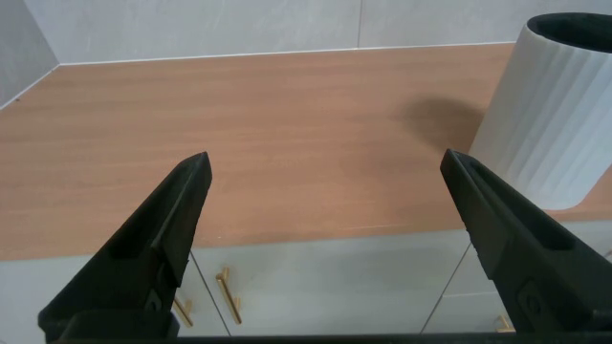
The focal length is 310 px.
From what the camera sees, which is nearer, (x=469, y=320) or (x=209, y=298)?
(x=209, y=298)

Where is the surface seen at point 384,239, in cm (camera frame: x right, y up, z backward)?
(10.5, -8.2, -41.2)

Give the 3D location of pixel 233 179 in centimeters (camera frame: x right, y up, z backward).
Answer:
(-10.7, -0.3, -46.5)

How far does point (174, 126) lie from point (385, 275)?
1.487 feet

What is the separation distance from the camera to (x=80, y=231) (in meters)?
0.397

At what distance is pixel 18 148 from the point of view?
1.735 ft

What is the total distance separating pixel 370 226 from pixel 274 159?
0.622ft

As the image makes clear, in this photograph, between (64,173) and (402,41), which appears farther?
(402,41)

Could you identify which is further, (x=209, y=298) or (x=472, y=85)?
(x=472, y=85)

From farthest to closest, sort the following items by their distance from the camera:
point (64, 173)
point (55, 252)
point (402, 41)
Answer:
1. point (402, 41)
2. point (64, 173)
3. point (55, 252)

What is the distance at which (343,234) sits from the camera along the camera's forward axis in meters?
0.394

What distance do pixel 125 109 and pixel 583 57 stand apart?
0.710m

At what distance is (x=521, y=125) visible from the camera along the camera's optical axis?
1.226 ft

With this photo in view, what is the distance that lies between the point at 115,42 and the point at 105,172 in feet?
1.521

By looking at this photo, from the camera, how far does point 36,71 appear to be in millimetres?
721

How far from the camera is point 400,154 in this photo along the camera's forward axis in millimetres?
505

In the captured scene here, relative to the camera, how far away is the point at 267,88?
67.6cm

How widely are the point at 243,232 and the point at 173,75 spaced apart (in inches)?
20.20

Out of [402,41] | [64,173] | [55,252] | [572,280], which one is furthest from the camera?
[402,41]

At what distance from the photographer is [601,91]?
30.7 centimetres

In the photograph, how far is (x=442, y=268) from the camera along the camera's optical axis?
50.6cm

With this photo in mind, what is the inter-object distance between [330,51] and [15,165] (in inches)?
28.01

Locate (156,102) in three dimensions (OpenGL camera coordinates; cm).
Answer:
(-30.8, 15.4, -63.8)
